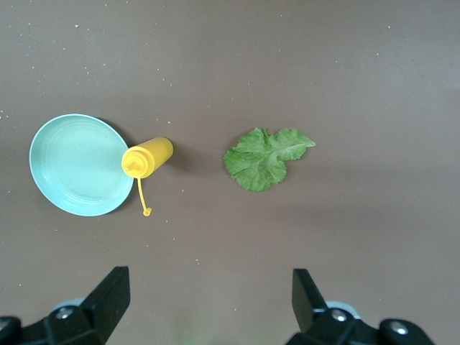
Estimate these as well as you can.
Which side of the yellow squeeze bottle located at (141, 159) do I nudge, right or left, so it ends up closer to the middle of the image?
Left.

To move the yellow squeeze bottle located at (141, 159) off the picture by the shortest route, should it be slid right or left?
Left.

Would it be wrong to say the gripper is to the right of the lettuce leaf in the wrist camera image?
Yes.

